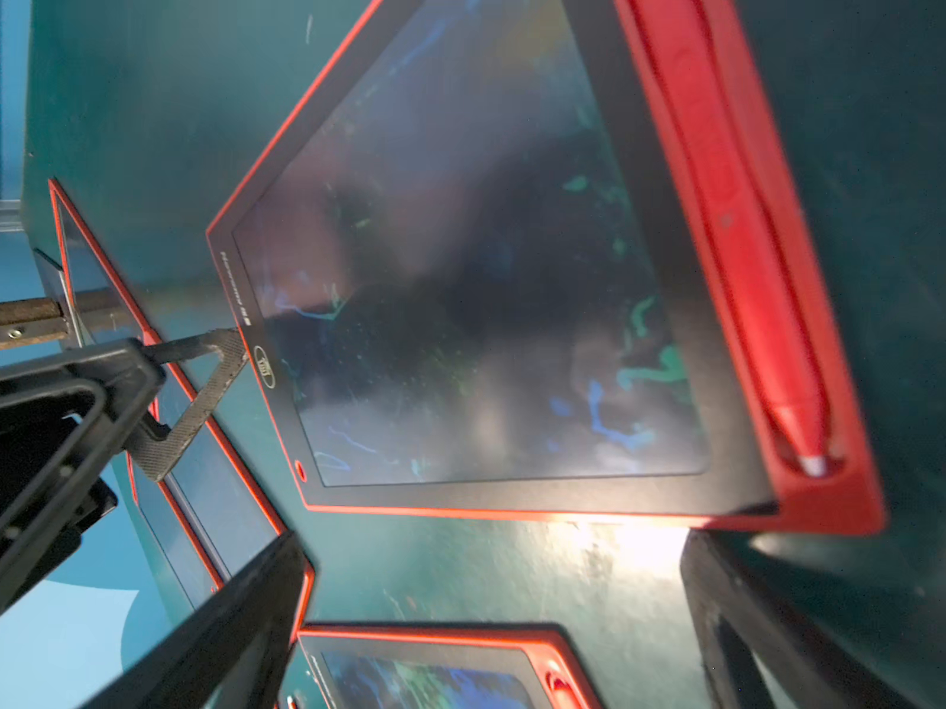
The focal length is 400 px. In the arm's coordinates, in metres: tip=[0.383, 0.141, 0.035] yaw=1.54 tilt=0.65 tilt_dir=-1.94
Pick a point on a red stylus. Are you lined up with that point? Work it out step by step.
Red stylus: at (741, 234)
Spot straight below the gripper: (552, 506)
Offset right in the image ≈ 0.036 m
Offset up in the image ≈ 0.072 m
Image right, in the arm's axes = (cos(yaw), sin(yaw)) = (cos(1.54), sin(1.54)) = (0.031, 1.000)
Image up, in the arm's axes = (-sin(yaw), cos(yaw)) = (-1.000, 0.031)
Move = offset right · image right + offset up · image up = 0.036 · (0.031, 1.000) + 0.072 · (-1.000, 0.031) = (-0.071, 0.038) m
Target = tip + move = (0.383, 0.141) + (-0.071, 0.038) = (0.312, 0.179) m
Distance to move = √((-0.071)² + 0.038²) = 0.081 m
Lined up (within 0.02 m)? 0.081 ≥ 0.02, so no
